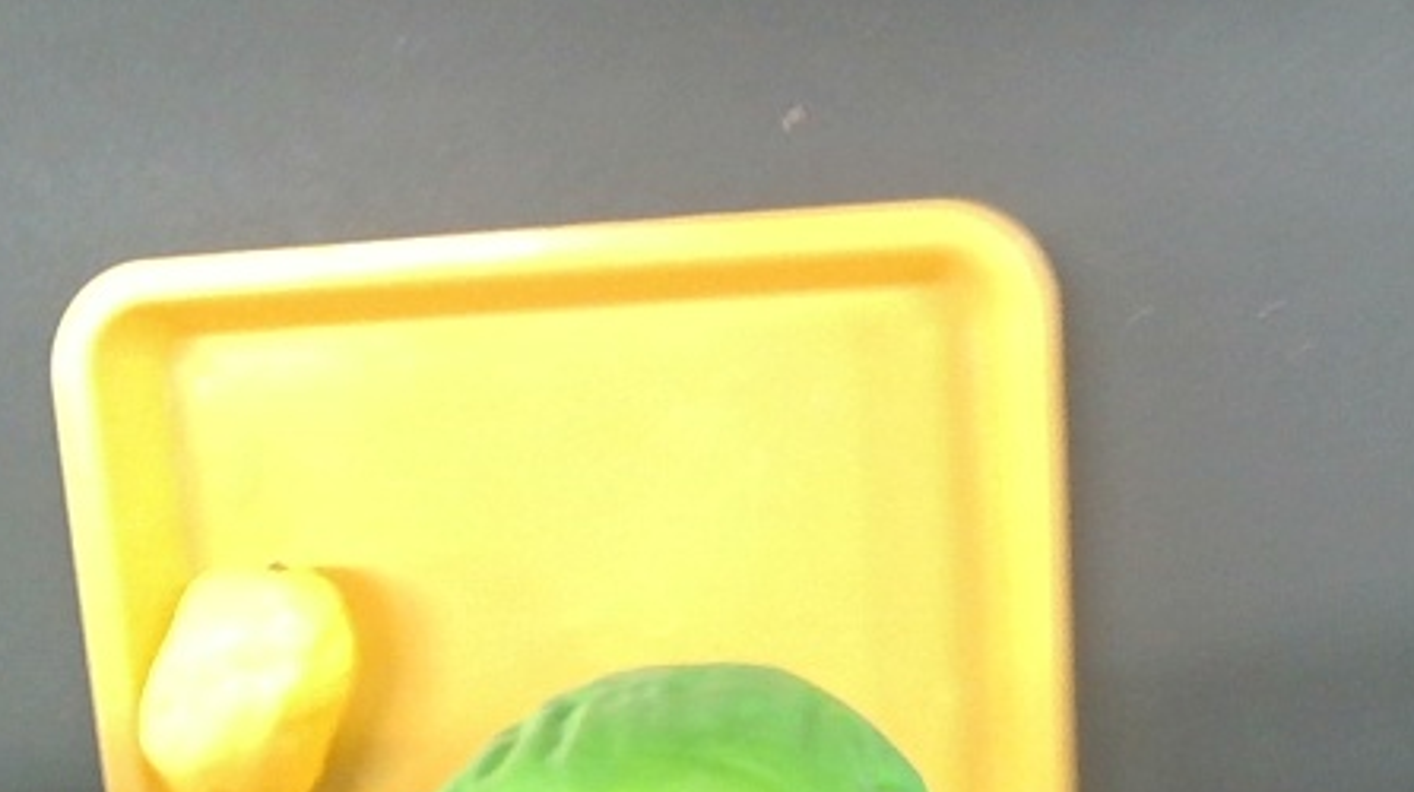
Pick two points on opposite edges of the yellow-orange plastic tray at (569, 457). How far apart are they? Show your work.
Physical size ~ 32.3 cm
Opposite edges: (87, 631), (1065, 579)
Size in the image = sqrt((1065 - 87)**2 + (631 - 579)**2) = 979 px
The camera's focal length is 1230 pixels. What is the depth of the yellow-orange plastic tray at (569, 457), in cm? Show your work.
Depth = focal length * physical size / size in the image = 1230 * 32.3 / 979 = 40.6 cm
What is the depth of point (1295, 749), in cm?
42.5
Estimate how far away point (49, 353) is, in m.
0.425
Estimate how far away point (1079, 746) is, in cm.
42.8
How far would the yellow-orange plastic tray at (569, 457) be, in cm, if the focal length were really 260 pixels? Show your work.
Depth = focal length * physical size / size in the image = 260 * 32.3 / 979 = 8.6 cm
